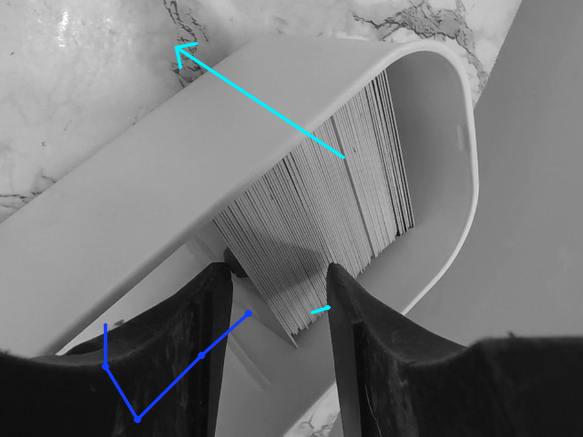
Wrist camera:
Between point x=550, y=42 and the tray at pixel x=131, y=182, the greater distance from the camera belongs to point x=550, y=42.
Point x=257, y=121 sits 11 cm from the camera.
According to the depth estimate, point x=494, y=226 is 31 cm from the camera.
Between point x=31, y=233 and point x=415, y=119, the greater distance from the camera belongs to point x=415, y=119.
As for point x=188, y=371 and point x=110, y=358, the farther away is point x=188, y=371.
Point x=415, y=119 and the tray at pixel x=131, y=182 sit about 11 cm from each other.
